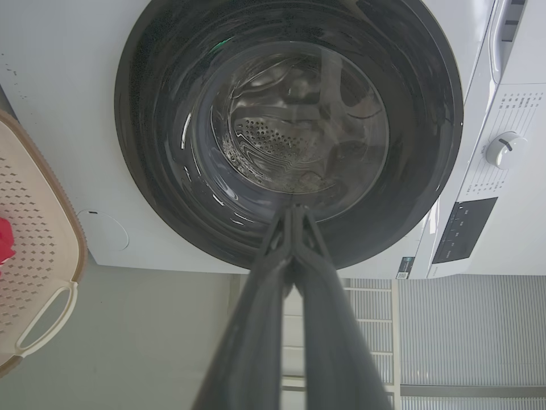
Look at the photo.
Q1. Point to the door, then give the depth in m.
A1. (x=289, y=131), 0.479m

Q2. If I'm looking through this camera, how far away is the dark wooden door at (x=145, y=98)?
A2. I don't see the dark wooden door anywhere in the frame.

